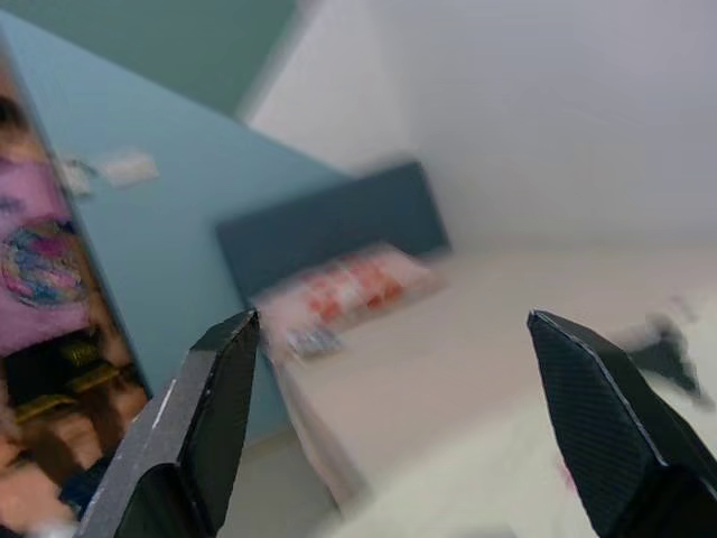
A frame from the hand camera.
**The spot at (94, 511) from the spot at (592, 461), distance?
(A) 4 cm
(B) 17 cm
(C) 2 cm
(D) 8 cm**
D

**Is the spot at (592, 461) less than 3 cm away from where the picture was taken?
(A) No
(B) Yes**
A

**From the camera, how far is the spot at (94, 511)?
(A) 6 cm
(B) 4 cm**
A

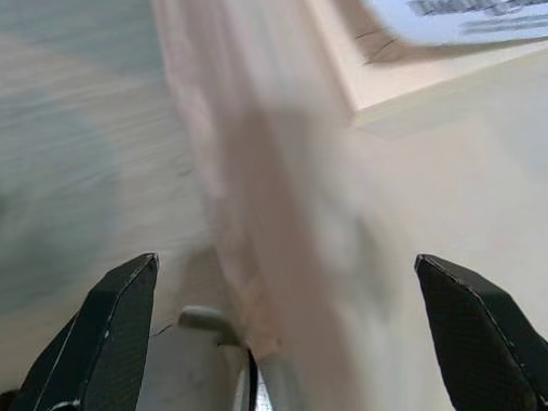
**The spot at (483, 331) from the spot at (147, 296), distance?
(A) 74 cm
(B) 34 cm
(C) 16 cm
(D) 7 cm**
D

**Is the spot at (377, 96) less than 8 cm away from where the picture was taken?
(A) No
(B) Yes**
A

**From the camera, how far is the spot at (147, 296)?
(A) 19 cm
(B) 10 cm**
B

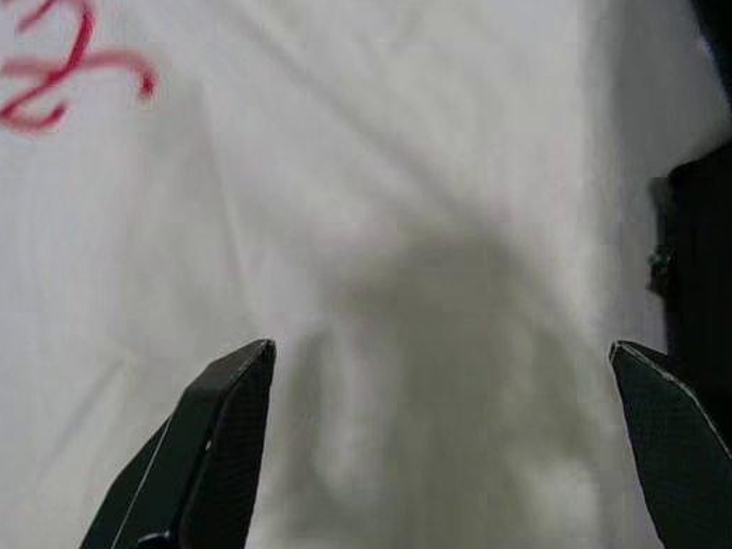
**The spot at (103, 30) from the spot at (216, 437), distance?
(A) 5 cm
(B) 12 cm
(C) 19 cm
(D) 8 cm**
C

**Is the spot at (183, 300) less than 44 cm away from where the picture was taken?
(A) No
(B) Yes**
B

**From the camera, how far is the spot at (7, 535)?
(A) 34 cm
(B) 162 cm
(C) 74 cm
(D) 16 cm**
D

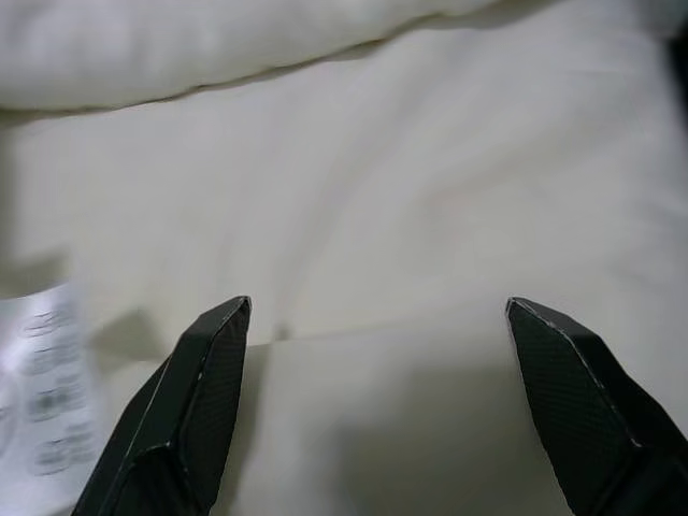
**The spot at (419, 370) from the spot at (557, 314), distance?
(A) 3 cm
(B) 5 cm**
A

**Is the spot at (238, 469) less than 20 cm away from where the picture was taken?
(A) Yes
(B) No**
A

**From the camera, how far is the spot at (419, 370)?
(A) 11 cm
(B) 21 cm**
A

